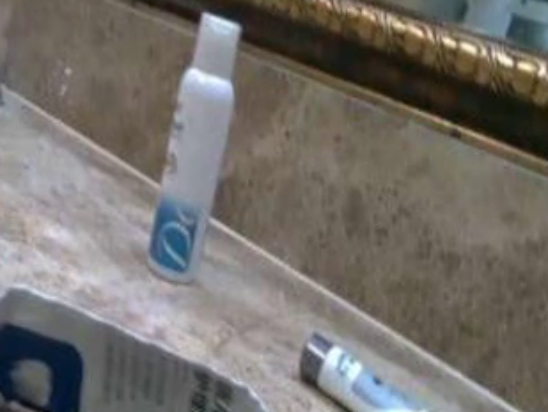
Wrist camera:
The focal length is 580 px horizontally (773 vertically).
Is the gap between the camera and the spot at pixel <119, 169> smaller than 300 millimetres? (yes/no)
no
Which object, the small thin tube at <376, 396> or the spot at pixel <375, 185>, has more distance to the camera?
the spot at pixel <375, 185>
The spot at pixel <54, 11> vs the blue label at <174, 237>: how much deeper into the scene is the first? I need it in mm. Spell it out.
two hundred seventy-five millimetres
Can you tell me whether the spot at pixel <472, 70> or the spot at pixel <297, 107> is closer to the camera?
the spot at pixel <472, 70>
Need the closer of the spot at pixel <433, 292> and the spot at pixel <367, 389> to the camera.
the spot at pixel <367, 389>
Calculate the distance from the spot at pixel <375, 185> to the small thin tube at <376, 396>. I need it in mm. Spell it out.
one hundred seventy-eight millimetres
